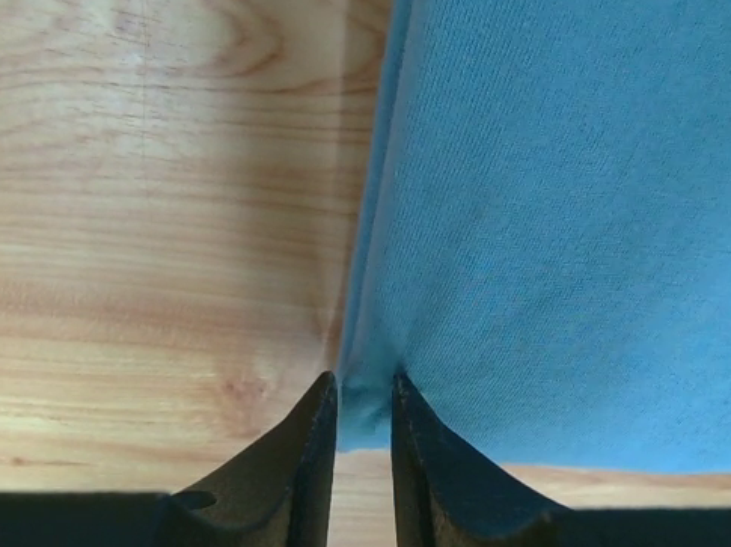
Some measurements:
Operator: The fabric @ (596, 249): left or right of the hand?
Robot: Hmm, right.
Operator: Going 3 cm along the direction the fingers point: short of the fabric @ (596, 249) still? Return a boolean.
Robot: false
